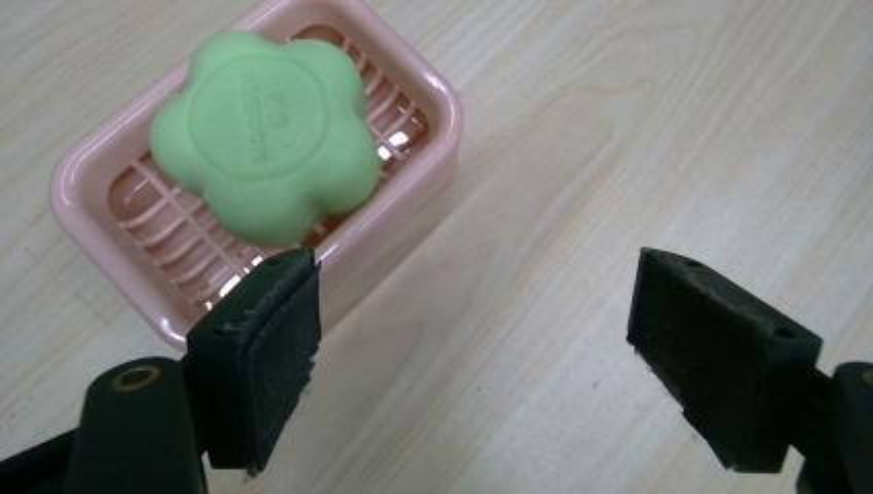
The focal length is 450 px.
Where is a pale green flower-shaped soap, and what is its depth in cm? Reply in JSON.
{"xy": [262, 138], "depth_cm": 12.4}
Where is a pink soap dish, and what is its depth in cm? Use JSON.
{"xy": [143, 227], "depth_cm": 15.1}
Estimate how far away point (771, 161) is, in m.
0.193
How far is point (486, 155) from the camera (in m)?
0.183
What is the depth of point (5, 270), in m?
0.162
